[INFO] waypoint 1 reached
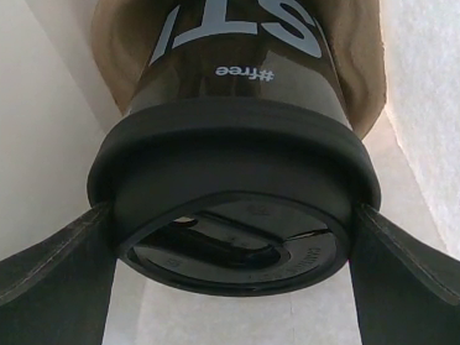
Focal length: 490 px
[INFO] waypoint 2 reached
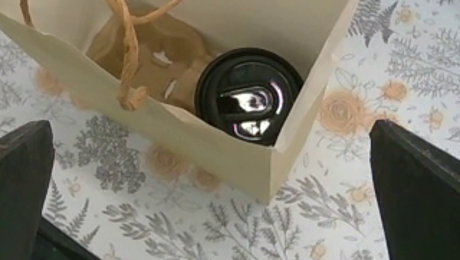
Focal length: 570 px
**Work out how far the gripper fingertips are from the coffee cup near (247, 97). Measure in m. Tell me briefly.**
The fingertips are 0.281m from the coffee cup near (247, 97).

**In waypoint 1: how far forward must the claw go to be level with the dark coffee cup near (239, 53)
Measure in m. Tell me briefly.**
About 0.039m, forward only.

